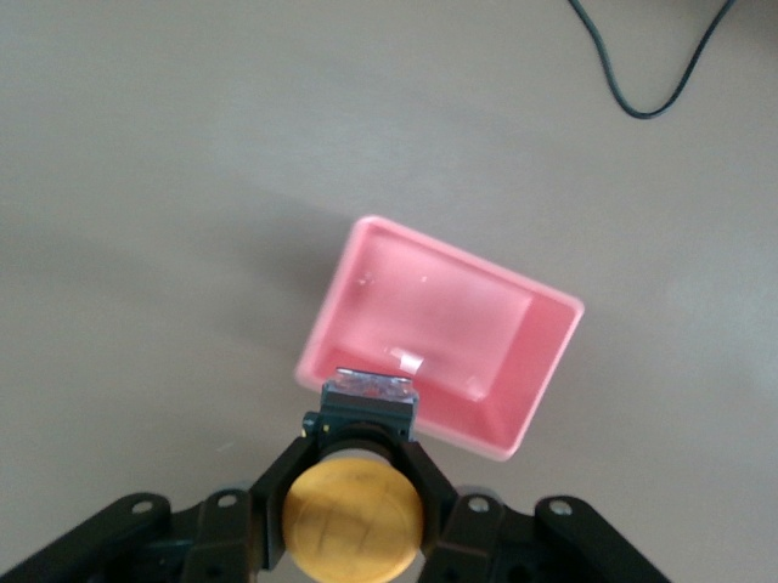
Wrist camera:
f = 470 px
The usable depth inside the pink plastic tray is 2.6 in.
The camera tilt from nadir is 9°.
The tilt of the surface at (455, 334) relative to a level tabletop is 0°.
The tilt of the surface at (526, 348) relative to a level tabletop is 86°.
